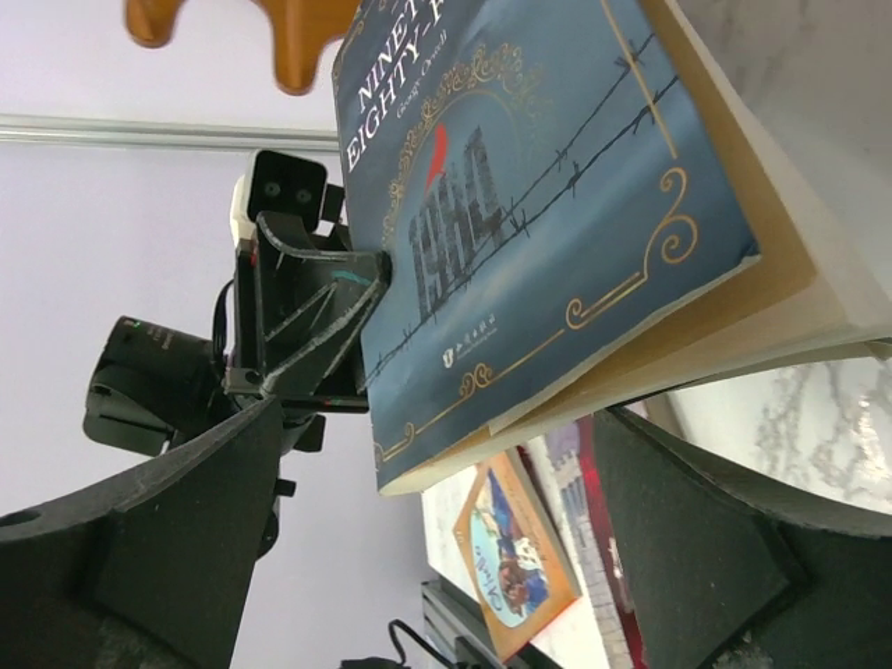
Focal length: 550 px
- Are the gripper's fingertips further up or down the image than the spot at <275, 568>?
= up
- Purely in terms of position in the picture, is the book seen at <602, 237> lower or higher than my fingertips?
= higher
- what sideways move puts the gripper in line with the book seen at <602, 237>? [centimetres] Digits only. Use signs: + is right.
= 3.3
